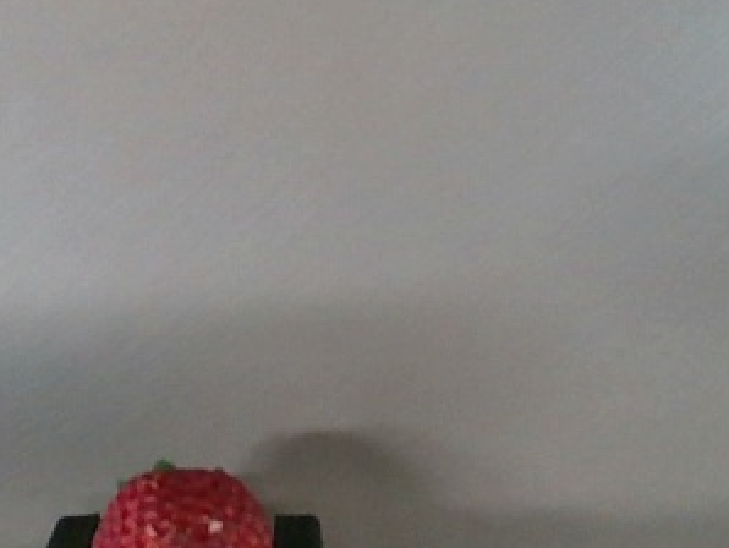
What is the depth value of the spot at (651, 441)? In centimeters, please. Leave out the unit. Answer: 15.9
Can you tell how far the spot at (140, 167) is from the camera? In centimeters, please. Leave out the unit. Answer: 17.0
From where this photo was taken, how far away is the spot at (720, 343)? In centimeters, please. Leave out the unit. Answer: 15.7
how far apart the spot at (140, 167) and the spot at (260, 1)
In centimeters, please. Leave out the unit. Answer: 3.7
What is the distance between the camera and the spot at (260, 1)? In centimeters, please. Leave out the unit. Answer: 16.6
what depth is the spot at (72, 121) at
In centimeters, please. Leave out the unit. Answer: 17.2
From the camera, how far is the spot at (419, 319)? In centimeters, please. Leave out the unit. Answer: 16.4
